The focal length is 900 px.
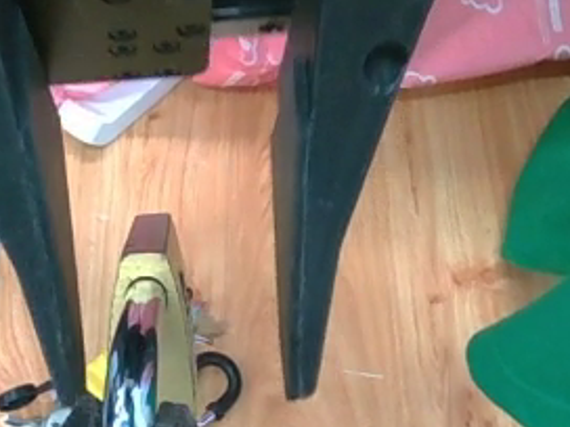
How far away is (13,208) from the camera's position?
0.547 feet

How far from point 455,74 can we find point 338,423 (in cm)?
23.3

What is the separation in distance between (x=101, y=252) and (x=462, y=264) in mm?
213

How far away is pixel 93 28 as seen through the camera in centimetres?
18.7

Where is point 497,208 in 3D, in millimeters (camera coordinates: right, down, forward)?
(128, -2, 573)

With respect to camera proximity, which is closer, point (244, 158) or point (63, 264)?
point (63, 264)

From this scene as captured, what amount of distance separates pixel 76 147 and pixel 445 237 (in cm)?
23.1

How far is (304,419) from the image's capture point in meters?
0.485

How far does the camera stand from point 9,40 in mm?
154

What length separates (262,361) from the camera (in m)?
0.499

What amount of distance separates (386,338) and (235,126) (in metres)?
0.166

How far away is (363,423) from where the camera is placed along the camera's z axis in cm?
48.9

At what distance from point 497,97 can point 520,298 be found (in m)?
0.146

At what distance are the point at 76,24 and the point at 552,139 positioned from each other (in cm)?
43.9

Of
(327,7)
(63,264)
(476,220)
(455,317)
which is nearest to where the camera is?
(327,7)

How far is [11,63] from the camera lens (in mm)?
155

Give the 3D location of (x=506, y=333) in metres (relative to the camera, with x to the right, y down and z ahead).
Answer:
(0.086, 0.048, 0.363)

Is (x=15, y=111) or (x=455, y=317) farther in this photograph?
(x=455, y=317)

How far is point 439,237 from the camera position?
0.557 meters

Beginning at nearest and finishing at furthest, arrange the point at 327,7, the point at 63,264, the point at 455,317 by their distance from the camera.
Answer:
the point at 327,7
the point at 63,264
the point at 455,317

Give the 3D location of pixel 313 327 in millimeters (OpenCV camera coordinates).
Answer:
(6, 24, 190)

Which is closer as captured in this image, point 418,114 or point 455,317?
point 455,317

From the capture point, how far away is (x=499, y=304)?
0.539 metres
